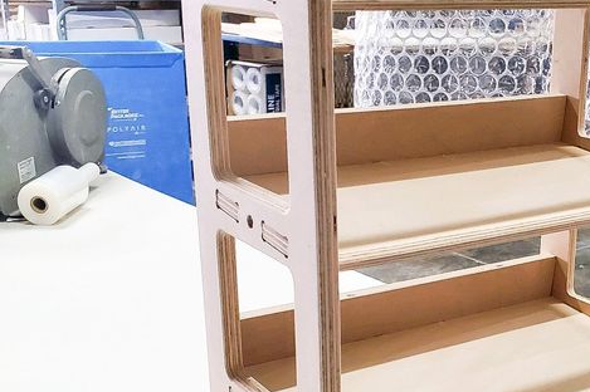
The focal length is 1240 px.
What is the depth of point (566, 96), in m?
1.189
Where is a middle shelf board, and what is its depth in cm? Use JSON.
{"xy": [456, 175], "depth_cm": 103.7}
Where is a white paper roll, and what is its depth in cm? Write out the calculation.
Location: (57, 192)
Edge pixels: (20, 212), (98, 168)
Span in pixels = sqrt((98 - 20)^2 + (212 - 168)^2) = 90 px
Actual span ≈ 14.3 cm
Depth = focal length * actual span / span in pixels = 1240 * 14.3 / 90 = 197.0 cm
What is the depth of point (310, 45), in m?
0.778
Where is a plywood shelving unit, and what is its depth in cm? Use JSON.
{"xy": [398, 184], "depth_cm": 99.8}
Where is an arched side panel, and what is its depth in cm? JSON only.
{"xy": [307, 161], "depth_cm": 80.3}
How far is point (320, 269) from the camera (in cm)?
82.3
